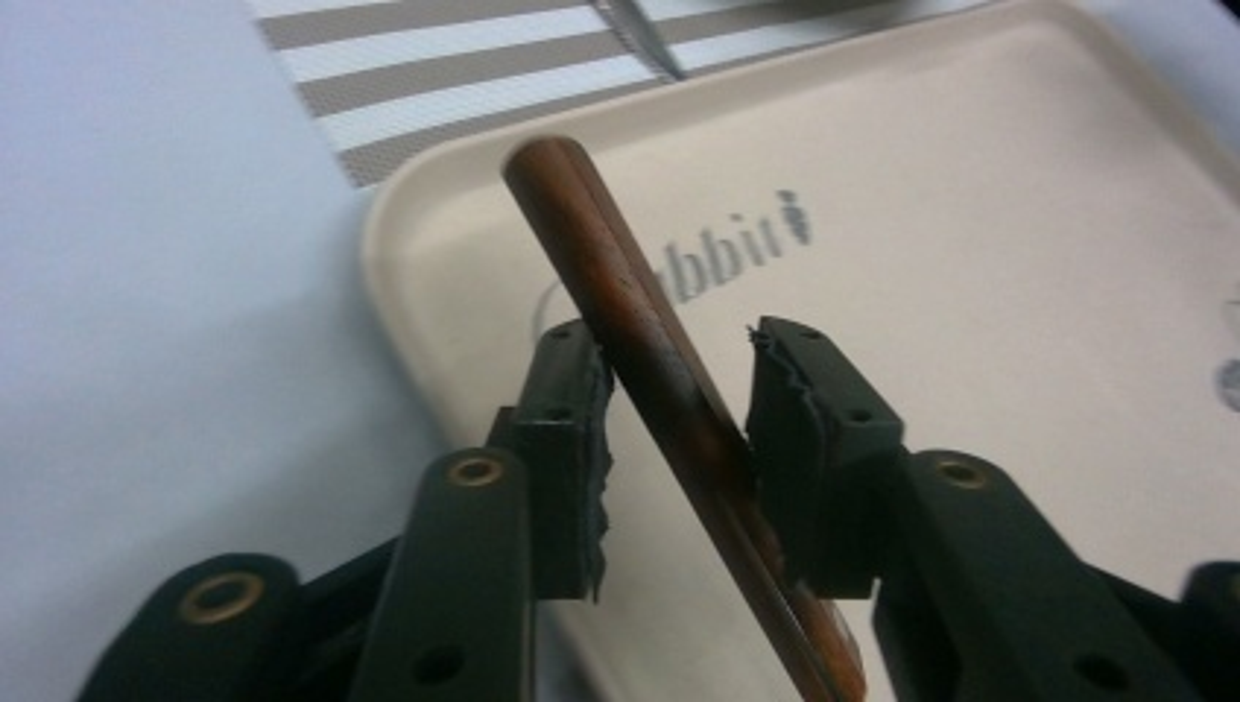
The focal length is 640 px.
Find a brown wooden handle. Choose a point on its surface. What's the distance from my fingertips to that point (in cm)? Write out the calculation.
Where the fingertips would meet: at (674, 394), depth: about 11.4 cm
Brown wooden handle: at (554, 179), depth: about 8.9 cm
Forward = object depth - fingertip depth = 8.9 - 11.4 = -2.5 cm
Right of the fingertips: about -1.9 cm
Down from the fingertips: about -3.2 cm
Straight-line distance = sqrt(forward^2 + right^2 + down^2) = sqrt((-2.5)^2 + (-1.9)^2 + (-3.2)^2) = 4.5 cm
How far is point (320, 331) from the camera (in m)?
0.135
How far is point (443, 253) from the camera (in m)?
0.148
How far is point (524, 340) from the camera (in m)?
0.146
